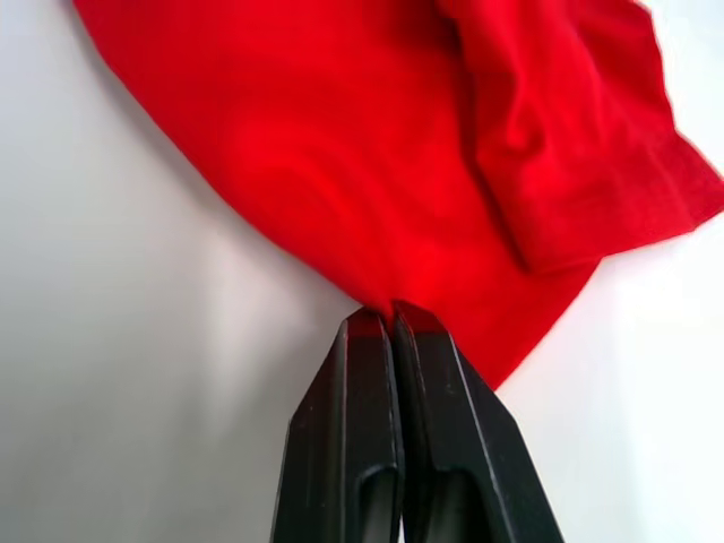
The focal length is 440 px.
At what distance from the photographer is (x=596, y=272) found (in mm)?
145

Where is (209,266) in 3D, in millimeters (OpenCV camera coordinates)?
(-34, 0, 99)

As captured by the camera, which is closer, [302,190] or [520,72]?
[302,190]

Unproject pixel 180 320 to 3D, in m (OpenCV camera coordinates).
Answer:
(-0.038, 0.011, 0.092)

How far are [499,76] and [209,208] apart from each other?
9.6cm

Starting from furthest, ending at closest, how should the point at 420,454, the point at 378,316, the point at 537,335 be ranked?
1. the point at 537,335
2. the point at 378,316
3. the point at 420,454

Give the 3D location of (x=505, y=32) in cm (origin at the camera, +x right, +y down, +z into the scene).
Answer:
(4.4, -7.3, 13.5)

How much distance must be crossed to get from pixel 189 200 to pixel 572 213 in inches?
4.31

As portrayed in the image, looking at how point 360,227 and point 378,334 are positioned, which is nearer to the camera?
point 378,334

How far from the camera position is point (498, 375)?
0.113 m

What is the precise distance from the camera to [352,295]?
0.094m

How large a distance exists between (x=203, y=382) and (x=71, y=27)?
0.307ft

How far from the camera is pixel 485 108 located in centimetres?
13.7

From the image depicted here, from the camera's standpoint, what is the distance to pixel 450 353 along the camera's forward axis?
0.233 feet

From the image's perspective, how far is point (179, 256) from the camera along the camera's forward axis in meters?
0.097

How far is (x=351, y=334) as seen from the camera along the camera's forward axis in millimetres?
76

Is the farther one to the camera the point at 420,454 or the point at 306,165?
the point at 306,165

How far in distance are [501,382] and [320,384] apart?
0.063 m

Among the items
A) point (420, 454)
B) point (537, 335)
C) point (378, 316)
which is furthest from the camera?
point (537, 335)

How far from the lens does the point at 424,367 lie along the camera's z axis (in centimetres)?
6.8

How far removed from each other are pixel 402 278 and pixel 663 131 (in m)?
0.125

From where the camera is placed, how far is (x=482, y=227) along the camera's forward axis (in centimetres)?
12.8

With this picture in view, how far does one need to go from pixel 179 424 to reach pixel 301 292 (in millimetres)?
38
